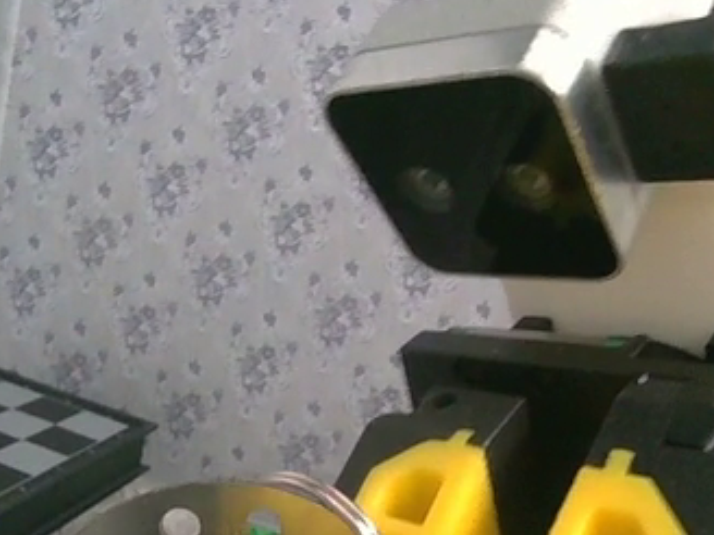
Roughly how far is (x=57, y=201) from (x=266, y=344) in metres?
0.228

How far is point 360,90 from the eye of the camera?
0.131m

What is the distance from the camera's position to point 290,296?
2.435ft

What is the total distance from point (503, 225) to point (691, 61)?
0.120 ft

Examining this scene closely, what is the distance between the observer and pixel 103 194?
77.8 centimetres

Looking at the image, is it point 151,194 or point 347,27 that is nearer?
point 347,27

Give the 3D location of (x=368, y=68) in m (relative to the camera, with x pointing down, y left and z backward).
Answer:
(-0.030, -0.002, -0.134)

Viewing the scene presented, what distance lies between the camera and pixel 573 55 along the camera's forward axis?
0.116 m

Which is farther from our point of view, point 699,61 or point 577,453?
point 577,453

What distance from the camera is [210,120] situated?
743 millimetres

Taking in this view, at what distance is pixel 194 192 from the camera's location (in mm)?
755

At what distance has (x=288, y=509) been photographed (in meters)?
0.102

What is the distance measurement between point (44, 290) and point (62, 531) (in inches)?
10.66

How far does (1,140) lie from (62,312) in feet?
0.526

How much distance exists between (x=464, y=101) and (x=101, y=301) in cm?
71.6

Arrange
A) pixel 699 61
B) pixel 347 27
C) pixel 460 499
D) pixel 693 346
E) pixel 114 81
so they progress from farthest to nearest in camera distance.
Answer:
1. pixel 114 81
2. pixel 347 27
3. pixel 693 346
4. pixel 460 499
5. pixel 699 61

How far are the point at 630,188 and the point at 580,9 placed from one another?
27 millimetres

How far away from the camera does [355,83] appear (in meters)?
0.132

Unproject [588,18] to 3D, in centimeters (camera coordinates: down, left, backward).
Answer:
(-3.4, -3.2, -11.9)

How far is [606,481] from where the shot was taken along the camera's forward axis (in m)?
0.125

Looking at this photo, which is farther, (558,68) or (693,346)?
(693,346)

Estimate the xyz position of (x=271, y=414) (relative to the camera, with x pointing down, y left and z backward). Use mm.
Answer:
(131, 76, -759)

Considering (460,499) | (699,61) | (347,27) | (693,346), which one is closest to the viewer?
(699,61)
